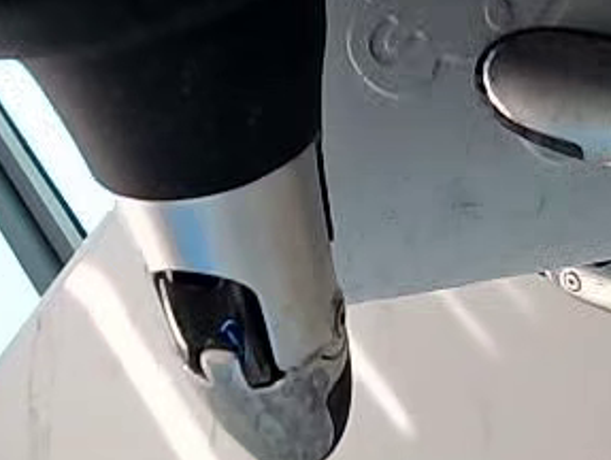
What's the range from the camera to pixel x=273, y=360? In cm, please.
7.7 cm

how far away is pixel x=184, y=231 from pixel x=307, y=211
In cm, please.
1.6 cm

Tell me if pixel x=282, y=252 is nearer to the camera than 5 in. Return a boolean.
true

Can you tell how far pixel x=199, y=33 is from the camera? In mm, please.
49 mm

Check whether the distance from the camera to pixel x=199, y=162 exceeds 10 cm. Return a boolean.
false

